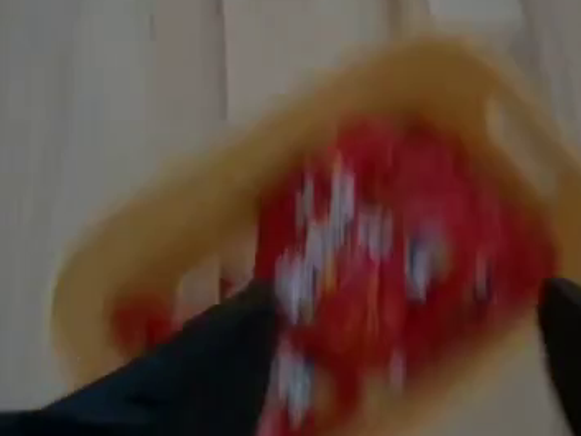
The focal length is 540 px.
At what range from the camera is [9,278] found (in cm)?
21.9

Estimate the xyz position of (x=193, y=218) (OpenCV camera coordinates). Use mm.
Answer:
(-32, 0, 185)

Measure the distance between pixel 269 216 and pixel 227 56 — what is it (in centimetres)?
8.3

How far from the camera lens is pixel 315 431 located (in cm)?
18.5

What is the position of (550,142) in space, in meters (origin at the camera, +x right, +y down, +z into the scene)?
(0.084, -0.024, 0.165)

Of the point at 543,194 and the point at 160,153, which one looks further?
the point at 160,153

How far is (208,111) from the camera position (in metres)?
0.229

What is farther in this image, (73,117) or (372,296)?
(73,117)

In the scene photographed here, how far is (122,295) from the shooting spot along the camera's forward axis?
7.00 inches

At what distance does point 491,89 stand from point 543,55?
72 millimetres

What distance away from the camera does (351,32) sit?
0.233 metres

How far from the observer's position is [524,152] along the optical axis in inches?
6.89

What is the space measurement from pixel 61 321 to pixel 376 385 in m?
0.102

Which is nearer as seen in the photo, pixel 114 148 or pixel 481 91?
pixel 481 91

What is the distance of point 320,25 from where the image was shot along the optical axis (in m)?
0.235

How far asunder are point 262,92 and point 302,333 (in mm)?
104

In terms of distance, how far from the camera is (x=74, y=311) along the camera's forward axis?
156mm

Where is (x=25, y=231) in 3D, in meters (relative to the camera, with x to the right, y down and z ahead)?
(-0.104, 0.005, 0.223)

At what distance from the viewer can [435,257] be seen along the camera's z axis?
0.183 meters

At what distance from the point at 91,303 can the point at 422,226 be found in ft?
0.355

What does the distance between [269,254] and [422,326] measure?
0.193ft
